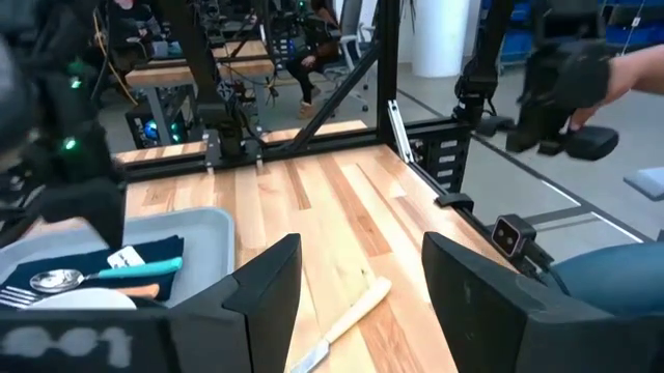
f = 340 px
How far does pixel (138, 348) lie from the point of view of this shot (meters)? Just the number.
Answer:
0.036
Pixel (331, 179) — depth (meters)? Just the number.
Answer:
0.688
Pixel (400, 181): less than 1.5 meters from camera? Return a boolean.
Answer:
True
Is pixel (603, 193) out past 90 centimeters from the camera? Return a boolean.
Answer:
True
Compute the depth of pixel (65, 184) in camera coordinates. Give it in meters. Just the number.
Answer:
0.345
